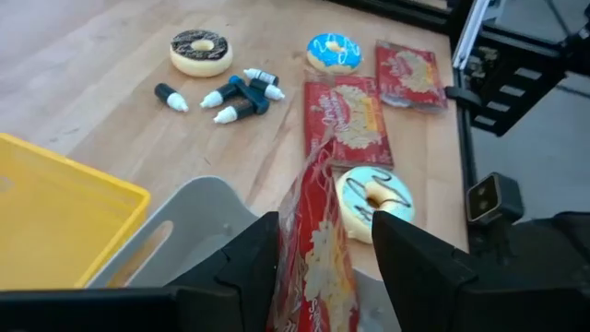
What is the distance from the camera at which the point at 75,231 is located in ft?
0.83

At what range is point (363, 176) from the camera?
1.005 ft

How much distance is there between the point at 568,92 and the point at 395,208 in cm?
283.6

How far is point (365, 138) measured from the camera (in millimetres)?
357

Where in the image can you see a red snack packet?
[317,263]

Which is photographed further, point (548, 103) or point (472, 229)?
point (548, 103)

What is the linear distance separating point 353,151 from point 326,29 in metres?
0.29

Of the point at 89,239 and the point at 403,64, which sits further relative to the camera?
the point at 403,64

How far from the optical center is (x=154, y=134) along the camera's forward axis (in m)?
0.33

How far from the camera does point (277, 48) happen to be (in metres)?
0.47

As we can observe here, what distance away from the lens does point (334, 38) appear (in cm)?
45.2

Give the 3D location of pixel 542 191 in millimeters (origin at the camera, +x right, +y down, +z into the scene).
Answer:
(1321, 120, 1593)

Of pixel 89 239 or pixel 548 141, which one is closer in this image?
pixel 89 239

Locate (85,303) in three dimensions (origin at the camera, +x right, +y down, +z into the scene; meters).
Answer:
(-0.025, 0.016, 0.035)

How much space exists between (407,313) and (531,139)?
227.5 centimetres

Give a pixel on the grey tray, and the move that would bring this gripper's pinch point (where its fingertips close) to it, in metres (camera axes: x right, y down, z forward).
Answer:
(175, 234), offset (-0.103, 0.031, 0.117)

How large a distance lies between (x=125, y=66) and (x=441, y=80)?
45.4 cm

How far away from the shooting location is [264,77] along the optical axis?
391 millimetres

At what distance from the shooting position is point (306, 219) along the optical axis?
92mm
